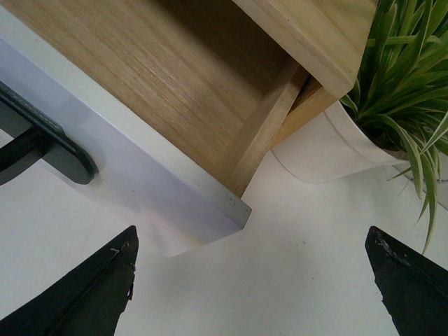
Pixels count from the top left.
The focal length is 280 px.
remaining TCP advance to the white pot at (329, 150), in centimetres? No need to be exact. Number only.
21
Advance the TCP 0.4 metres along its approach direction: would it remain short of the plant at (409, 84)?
No
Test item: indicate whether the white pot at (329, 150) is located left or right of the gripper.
right
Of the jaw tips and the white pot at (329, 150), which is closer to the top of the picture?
The white pot at (329, 150)
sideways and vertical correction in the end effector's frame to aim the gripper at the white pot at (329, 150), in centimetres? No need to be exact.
11 right; 7 down
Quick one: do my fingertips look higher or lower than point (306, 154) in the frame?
Lower
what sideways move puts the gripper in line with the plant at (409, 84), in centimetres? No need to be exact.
18 right
